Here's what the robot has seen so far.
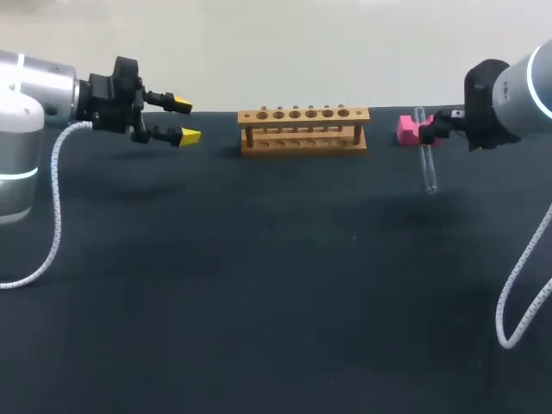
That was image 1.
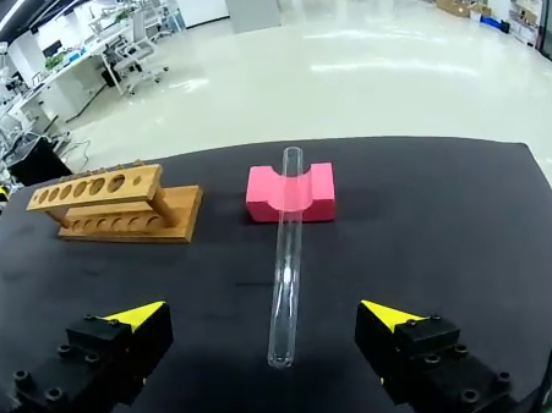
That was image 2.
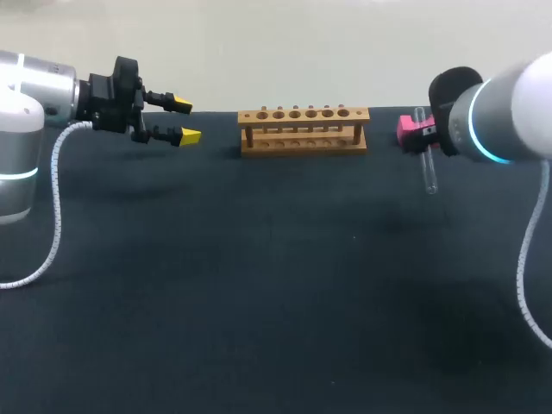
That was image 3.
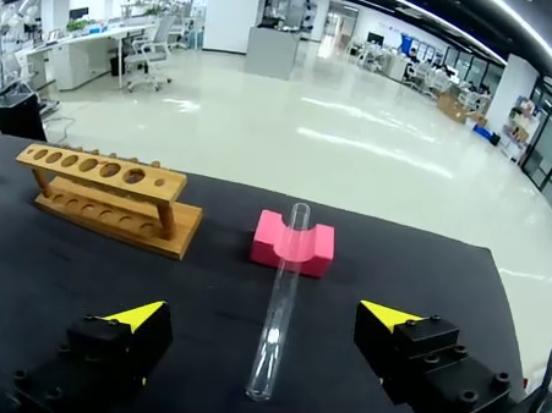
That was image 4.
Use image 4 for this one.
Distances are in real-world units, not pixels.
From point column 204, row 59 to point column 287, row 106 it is 2.32 meters.
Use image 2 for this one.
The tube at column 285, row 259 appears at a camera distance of 0.23 meters.
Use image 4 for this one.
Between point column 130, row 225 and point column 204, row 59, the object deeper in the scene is point column 204, row 59.
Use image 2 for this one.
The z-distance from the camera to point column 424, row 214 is 0.23 meters.
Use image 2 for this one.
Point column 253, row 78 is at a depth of 2.12 meters.
